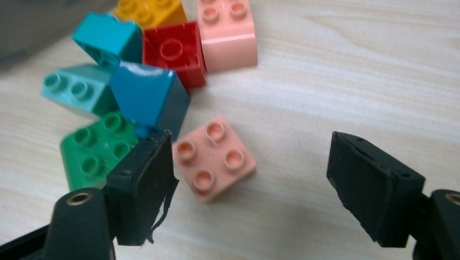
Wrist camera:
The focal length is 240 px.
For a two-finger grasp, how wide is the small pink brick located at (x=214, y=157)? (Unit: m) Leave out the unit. 0.033
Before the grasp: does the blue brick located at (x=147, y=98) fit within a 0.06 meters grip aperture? Yes
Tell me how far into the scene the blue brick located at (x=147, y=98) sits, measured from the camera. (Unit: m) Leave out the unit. 0.111
